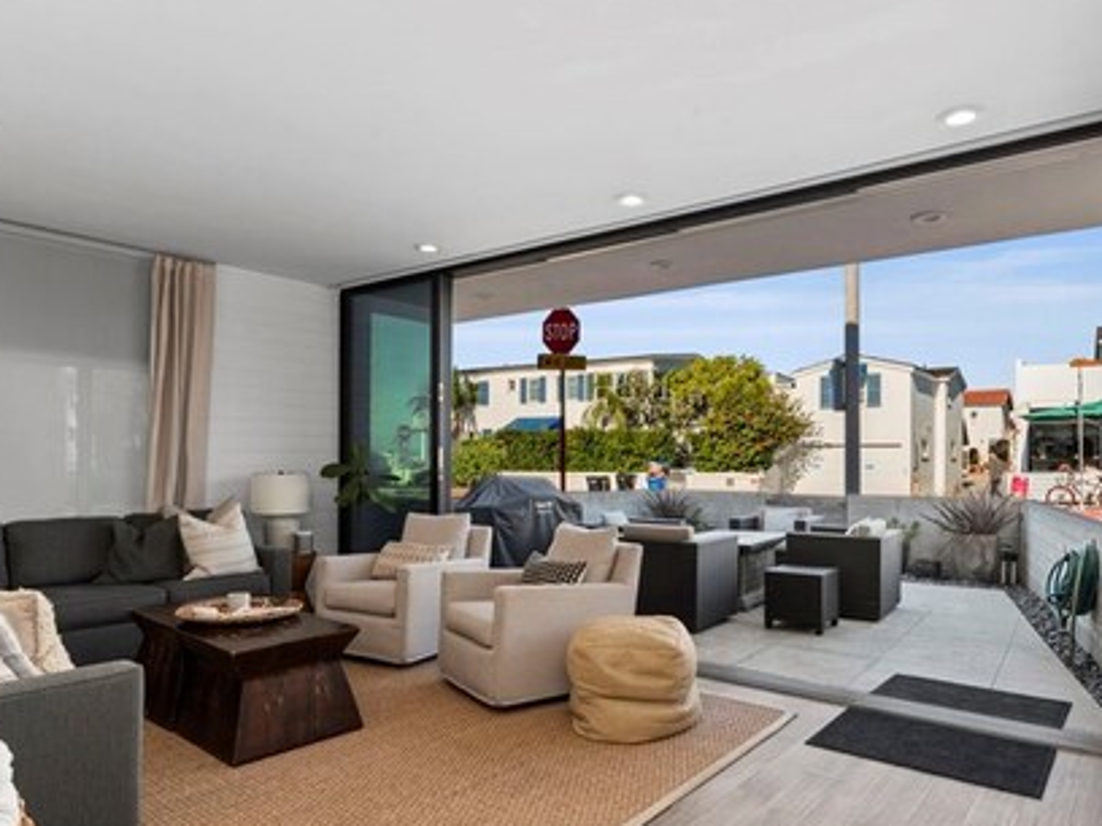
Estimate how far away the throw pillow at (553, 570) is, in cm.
375.8
